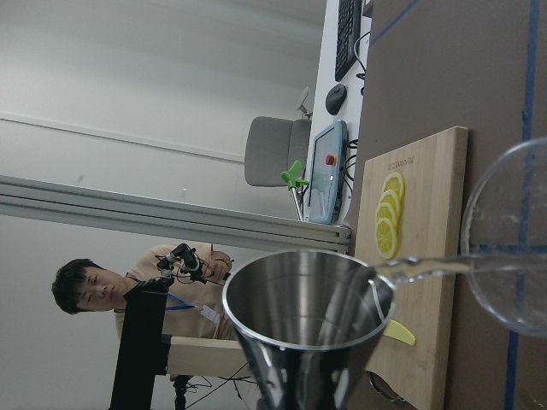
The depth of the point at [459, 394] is 41.5 cm.
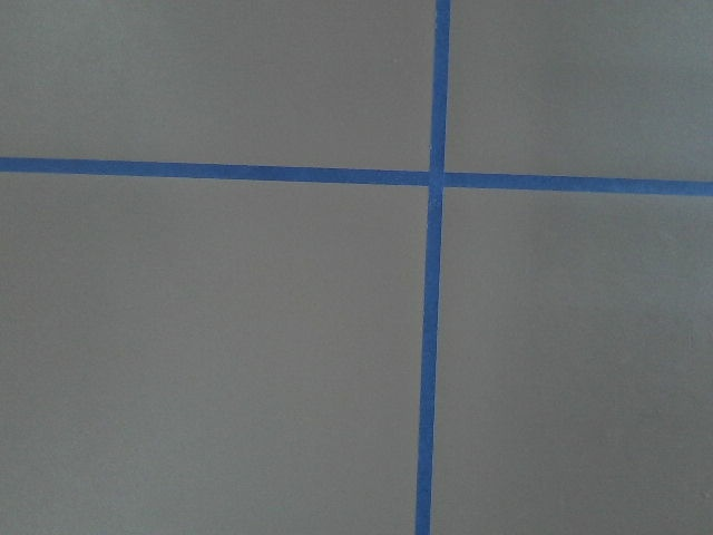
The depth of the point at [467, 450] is 34.8 cm.
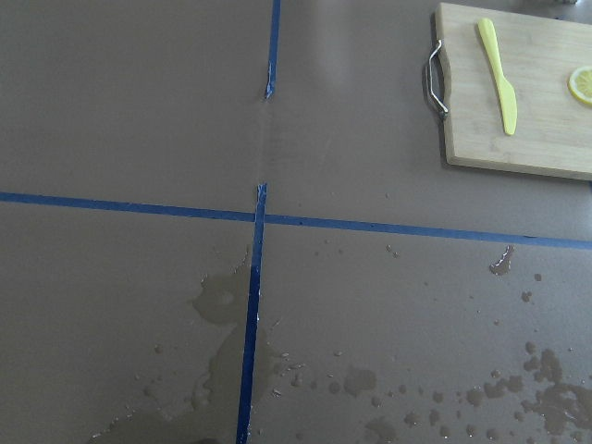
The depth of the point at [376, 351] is 41.9 cm.
